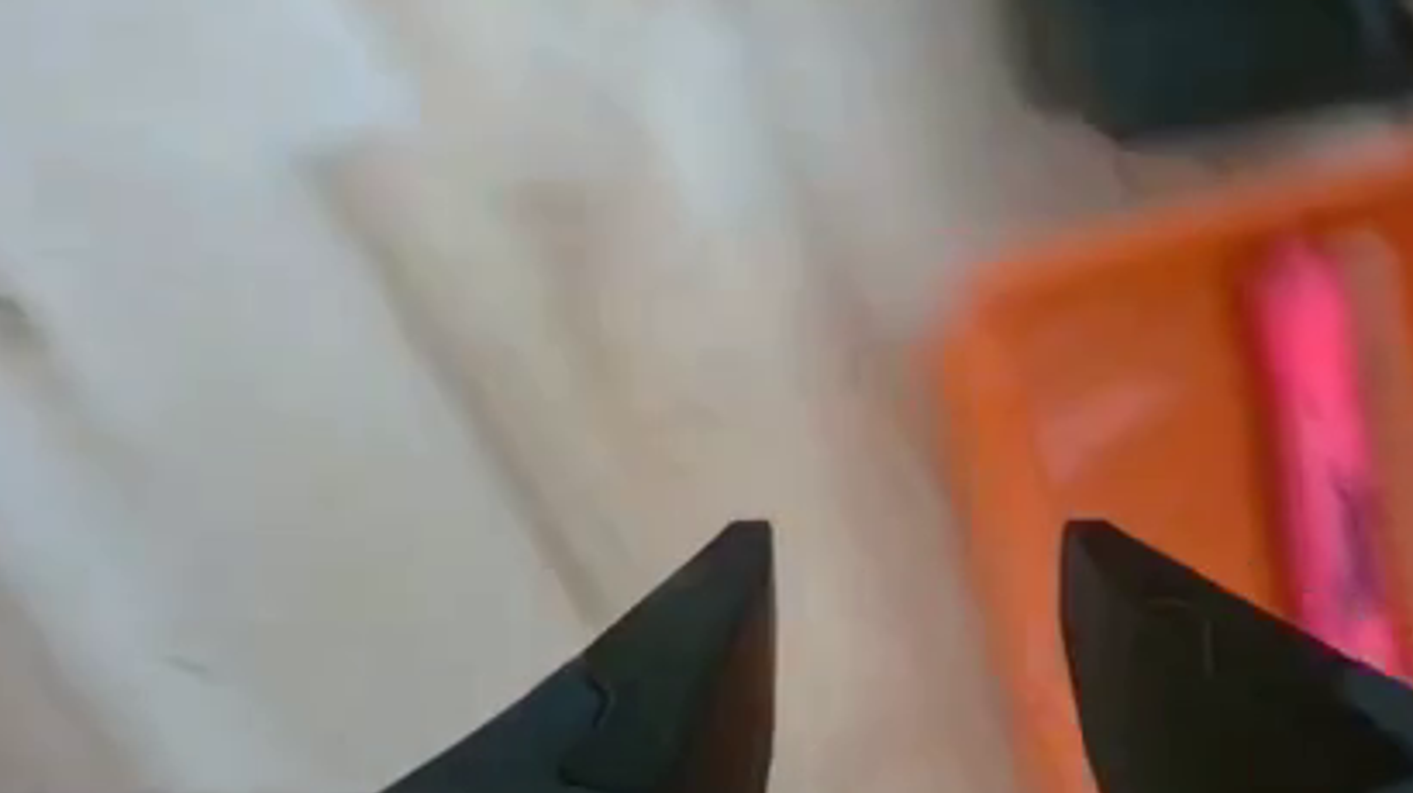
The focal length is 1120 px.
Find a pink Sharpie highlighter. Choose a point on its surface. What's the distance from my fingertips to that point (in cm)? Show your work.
Where the fingertips would meet: pixel (919, 554), depth ≈ 10.9 cm
Pink Sharpie highlighter: pixel (1300, 308), depth ≈ 21.9 cm
Forward = object depth - fingertip depth = 21.9 - 10.9 = 11.0 cm
Right of the fingertips ≈ 8.5 cm
Down from the fingertips ≈ -2.9 cm
Straight-line distance = √(forward² + right² + down²) = √(11.0² + 8.5² + (-2.9)²) = 14.2 cm
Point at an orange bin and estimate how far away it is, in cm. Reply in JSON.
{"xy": [1101, 380], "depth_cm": 22.3}
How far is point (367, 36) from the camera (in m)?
0.192
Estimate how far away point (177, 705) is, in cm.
18.7
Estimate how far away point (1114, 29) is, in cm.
22.2
